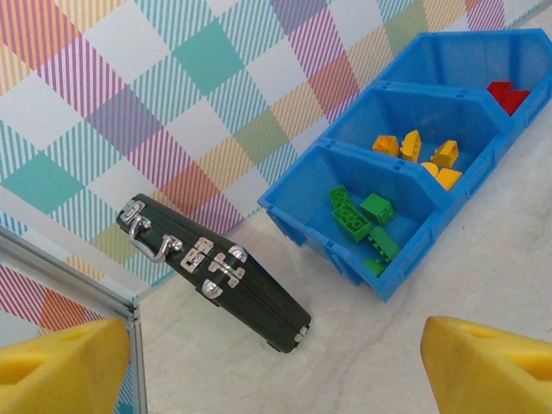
### Which object, point (161, 134) or point (418, 287), has more distance to the camera?
Point (161, 134).

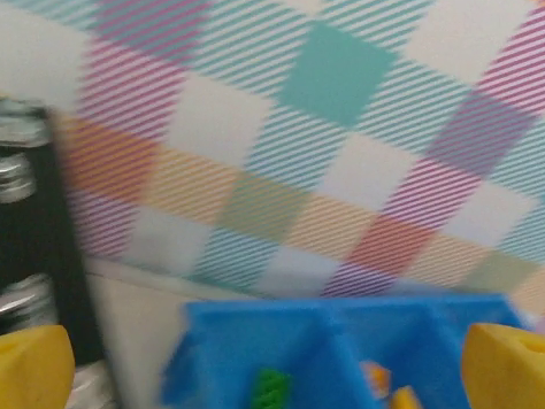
### Which object, point (98, 406) or point (233, 264), has more distance to the camera?
Point (233, 264).

